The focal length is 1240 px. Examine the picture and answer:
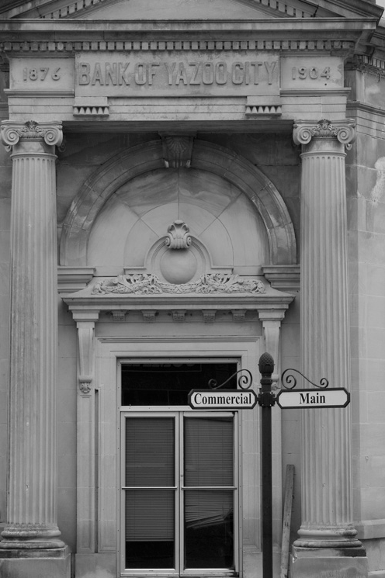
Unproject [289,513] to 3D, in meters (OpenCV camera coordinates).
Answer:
(1.28, 2.97, 16.36)

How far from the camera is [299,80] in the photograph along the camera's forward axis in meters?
16.3

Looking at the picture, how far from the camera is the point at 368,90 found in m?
17.5

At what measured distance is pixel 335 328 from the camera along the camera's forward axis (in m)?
15.8

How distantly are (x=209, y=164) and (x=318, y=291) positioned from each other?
2.57 m

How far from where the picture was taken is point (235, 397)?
1381cm

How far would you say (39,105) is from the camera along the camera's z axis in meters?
16.3

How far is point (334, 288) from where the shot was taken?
15893 millimetres

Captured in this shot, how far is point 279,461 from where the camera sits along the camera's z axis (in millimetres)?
16691

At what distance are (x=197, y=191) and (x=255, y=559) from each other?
512 cm

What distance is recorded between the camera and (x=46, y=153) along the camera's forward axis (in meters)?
16.2

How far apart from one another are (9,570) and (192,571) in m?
2.66

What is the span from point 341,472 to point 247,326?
251 cm

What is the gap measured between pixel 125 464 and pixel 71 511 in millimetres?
966

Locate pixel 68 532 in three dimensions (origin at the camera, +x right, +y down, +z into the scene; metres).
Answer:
(-1.67, 3.28, 16.62)

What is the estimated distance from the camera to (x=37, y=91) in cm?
1625

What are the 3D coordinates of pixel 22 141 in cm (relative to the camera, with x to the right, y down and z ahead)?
(-222, -193, 1617)

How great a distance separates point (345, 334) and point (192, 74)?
3956 mm
